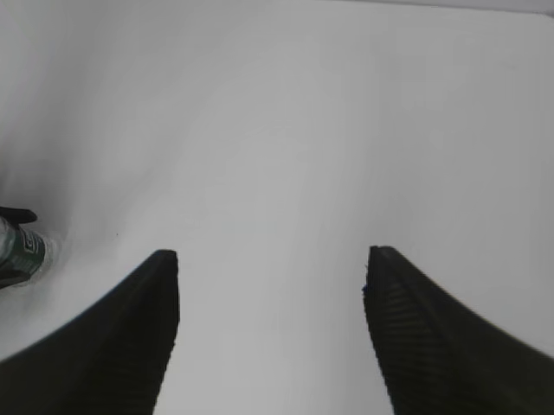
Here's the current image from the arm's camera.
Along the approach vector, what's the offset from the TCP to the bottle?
around 26 cm
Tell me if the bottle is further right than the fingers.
nope
